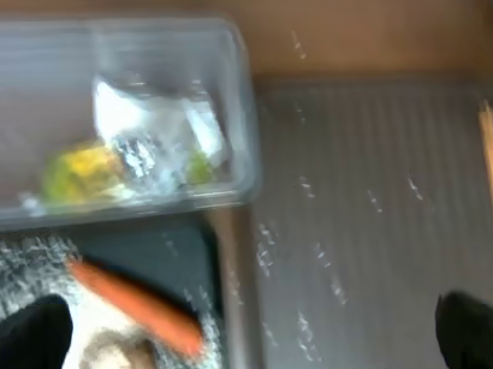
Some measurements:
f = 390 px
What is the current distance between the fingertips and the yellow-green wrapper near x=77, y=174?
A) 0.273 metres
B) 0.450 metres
A) 0.273 metres
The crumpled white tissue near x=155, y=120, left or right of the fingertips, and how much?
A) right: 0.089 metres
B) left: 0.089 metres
B) left: 0.089 metres
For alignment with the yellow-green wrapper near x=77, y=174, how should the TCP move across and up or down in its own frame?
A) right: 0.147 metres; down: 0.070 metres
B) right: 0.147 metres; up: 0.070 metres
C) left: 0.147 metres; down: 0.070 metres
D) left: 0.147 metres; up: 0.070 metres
C) left: 0.147 metres; down: 0.070 metres
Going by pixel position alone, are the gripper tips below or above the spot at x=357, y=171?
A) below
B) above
A) below
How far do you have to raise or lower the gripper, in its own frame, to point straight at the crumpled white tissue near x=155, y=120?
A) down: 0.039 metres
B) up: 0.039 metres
A) down: 0.039 metres
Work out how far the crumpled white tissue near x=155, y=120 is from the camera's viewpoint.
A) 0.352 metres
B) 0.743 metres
A) 0.352 metres
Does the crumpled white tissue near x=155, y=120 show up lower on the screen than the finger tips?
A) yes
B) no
B) no
